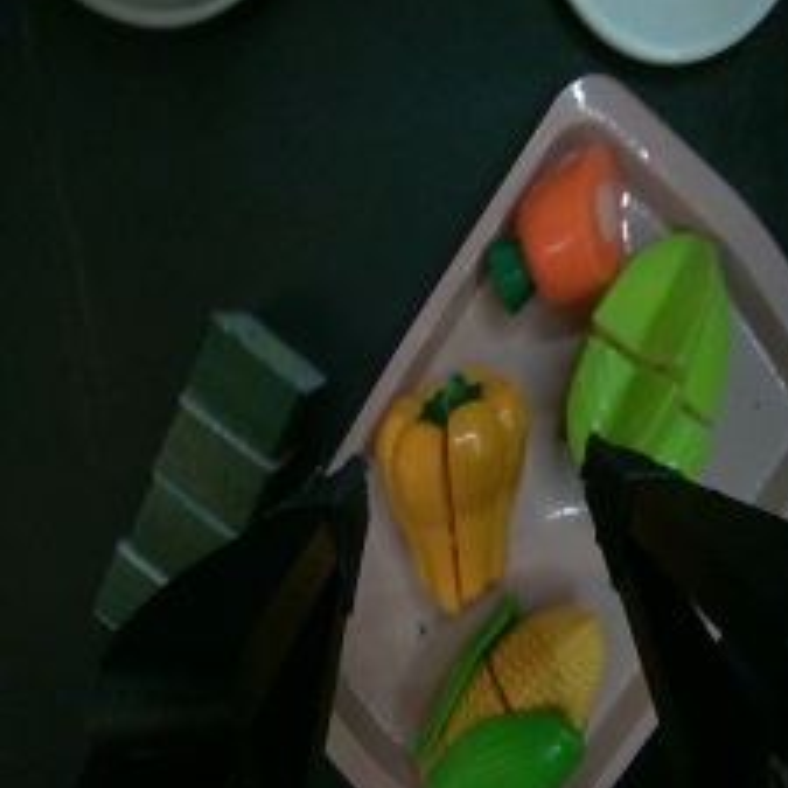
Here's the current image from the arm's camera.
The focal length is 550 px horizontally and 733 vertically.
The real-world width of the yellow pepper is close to 4.3 cm.
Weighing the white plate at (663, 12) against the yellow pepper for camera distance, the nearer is the yellow pepper.
